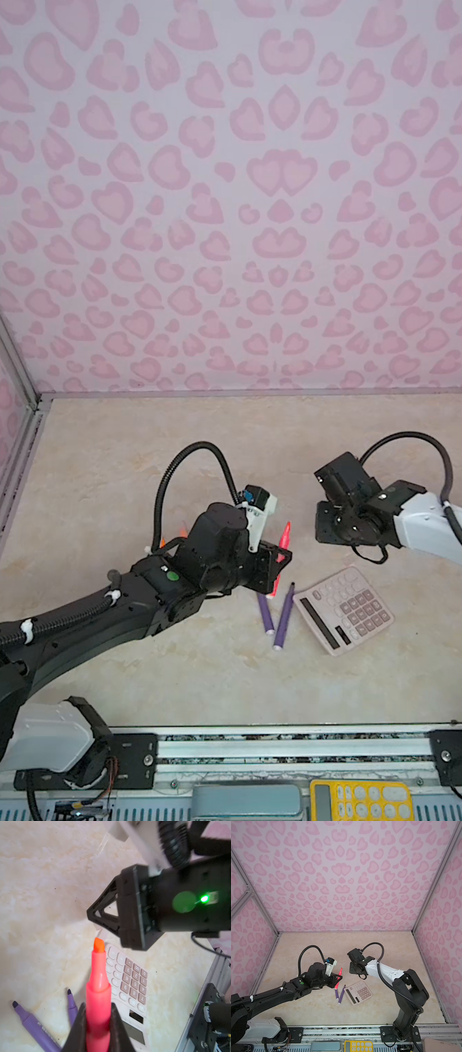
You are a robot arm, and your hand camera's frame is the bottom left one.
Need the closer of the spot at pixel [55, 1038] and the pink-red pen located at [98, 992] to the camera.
The pink-red pen located at [98, 992]
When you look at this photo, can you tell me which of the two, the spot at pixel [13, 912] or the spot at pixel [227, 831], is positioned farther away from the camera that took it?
The spot at pixel [227, 831]
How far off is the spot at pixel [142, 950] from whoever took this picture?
0.114 m
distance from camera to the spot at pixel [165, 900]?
0.115 m
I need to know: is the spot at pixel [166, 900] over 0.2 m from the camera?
No
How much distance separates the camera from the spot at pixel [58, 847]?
0.289 m
